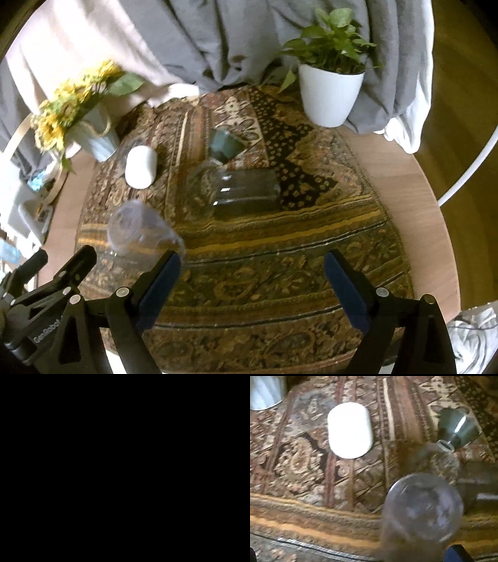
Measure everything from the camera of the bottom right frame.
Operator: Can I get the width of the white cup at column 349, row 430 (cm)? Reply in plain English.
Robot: My estimate is 6.6 cm.
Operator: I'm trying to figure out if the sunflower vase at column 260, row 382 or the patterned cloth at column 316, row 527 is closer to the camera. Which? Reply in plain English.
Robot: the patterned cloth
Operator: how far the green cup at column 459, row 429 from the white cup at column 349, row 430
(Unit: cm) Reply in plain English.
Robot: It's about 17.3 cm.
